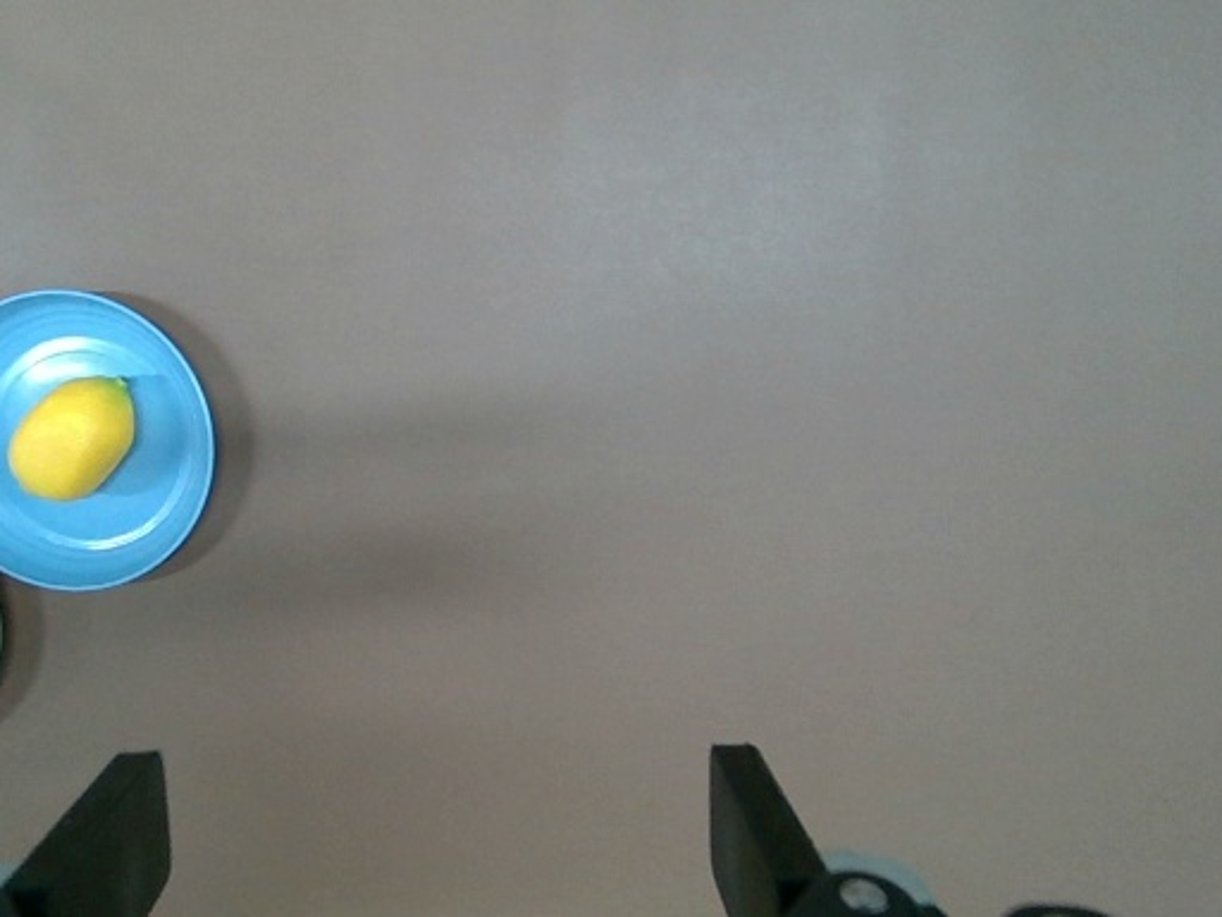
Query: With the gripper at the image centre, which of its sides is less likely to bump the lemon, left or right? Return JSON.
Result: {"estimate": "right"}
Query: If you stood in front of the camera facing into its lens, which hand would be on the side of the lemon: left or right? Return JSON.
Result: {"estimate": "right"}
